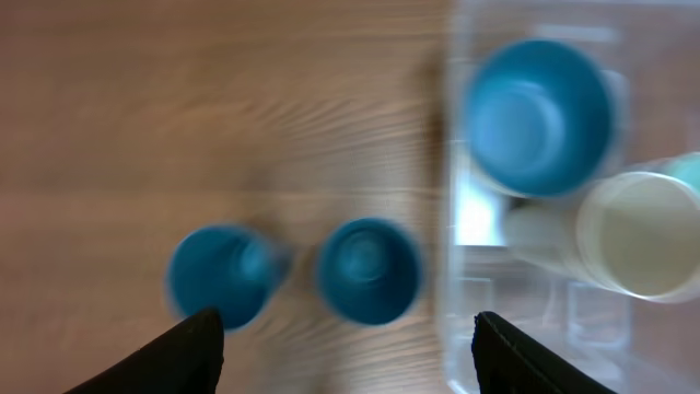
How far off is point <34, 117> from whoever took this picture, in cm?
47.9 centimeters.

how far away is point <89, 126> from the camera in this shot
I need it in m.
0.477 meters.

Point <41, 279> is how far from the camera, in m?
0.460 meters.

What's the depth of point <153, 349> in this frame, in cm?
6.9 centimeters.

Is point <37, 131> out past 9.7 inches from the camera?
Yes.

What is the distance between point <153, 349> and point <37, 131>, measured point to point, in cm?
57.6 centimeters.

